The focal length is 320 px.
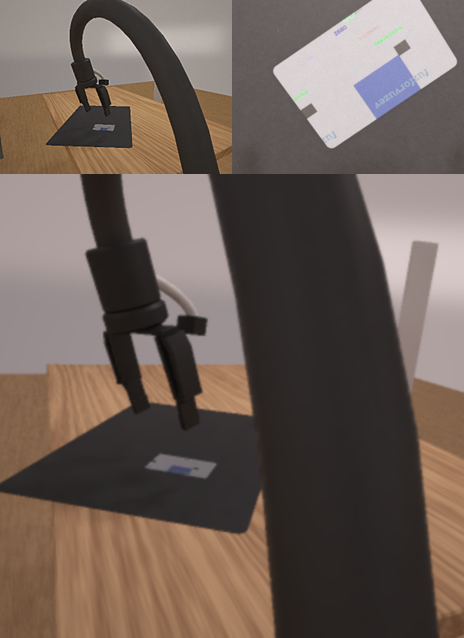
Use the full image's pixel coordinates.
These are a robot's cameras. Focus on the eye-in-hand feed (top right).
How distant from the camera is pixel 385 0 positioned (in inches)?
6.73

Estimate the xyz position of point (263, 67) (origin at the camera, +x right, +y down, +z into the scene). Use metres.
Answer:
(-0.044, -0.010, 0.177)

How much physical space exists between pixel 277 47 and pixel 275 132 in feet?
0.15

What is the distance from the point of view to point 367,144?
0.592ft

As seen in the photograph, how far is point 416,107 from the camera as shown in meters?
0.18

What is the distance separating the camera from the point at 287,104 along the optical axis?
179 millimetres

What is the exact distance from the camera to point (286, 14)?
0.571 feet

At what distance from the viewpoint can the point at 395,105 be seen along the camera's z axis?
17.7 cm

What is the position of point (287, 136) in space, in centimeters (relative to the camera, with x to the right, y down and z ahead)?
(-3.3, 2.7, 18.1)

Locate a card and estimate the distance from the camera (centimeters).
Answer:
(366, 64), 17.5 centimeters

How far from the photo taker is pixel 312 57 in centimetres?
17.5

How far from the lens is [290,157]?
0.597 feet
